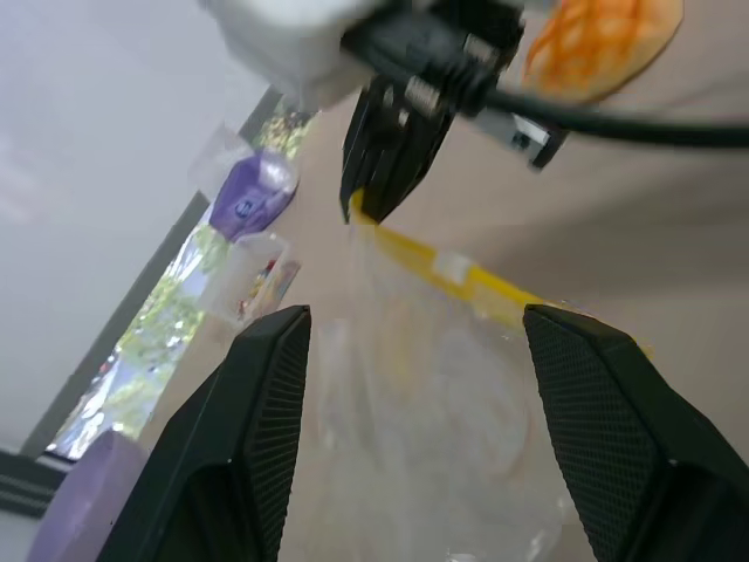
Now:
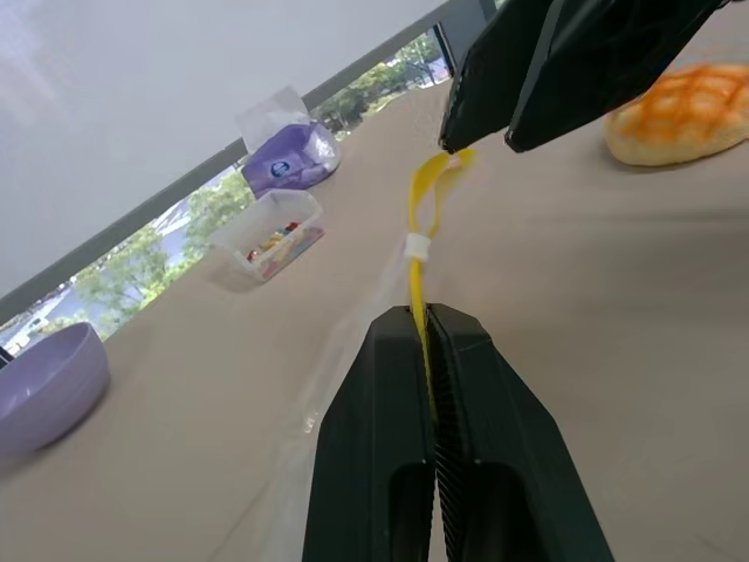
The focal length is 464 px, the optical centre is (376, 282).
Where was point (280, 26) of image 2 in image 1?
[208, 48]
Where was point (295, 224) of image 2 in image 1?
[272, 261]
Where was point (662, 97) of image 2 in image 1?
[567, 32]
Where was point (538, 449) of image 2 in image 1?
on the gripper
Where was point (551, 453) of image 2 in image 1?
on the gripper
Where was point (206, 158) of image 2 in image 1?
[188, 205]
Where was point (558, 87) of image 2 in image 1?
moved
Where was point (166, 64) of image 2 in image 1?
[117, 133]
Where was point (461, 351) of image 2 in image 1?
on the gripper
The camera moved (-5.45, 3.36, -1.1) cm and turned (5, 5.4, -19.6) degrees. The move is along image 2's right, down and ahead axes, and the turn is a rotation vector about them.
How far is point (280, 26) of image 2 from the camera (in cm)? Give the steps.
In image 1: (208, 48)
Lens distortion: small
Corrected for the turn = (208, 48) rotated by (-5, -5.4, 19.6) degrees = (248, 41)
Disparity in x = 248 − 280 = -32 px
Pixels from centre = 248 − 376 = -128 px
Depth = (focal length × move right − pixels from centre × move ahead) / disparity = (464 × (-5.45) − (-128) × (-1.1)) / (-32) = (-2528.8 − 140.8) / (-32) = -2669.6 / (-32) = 83.4 cm
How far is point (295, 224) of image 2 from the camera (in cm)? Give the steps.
In image 1: (272, 261)
Lens distortion: small
Corrected for the turn = (272, 261) rotated by (-5, -5.4, 19.6) degrees = (233, 259)
Disparity in x = 233 − 295 = -62 px
Pixels from centre = 233 − 376 = -143 px
Depth = (focal length × move right − pixels from centre × move ahead) / disparity = (464 × (-5.45) − (-143) × (-1.1)) / (-62) = (-2528.8 − 157.3) / (-62) = -2686.1 / (-62) = 43.3 cm
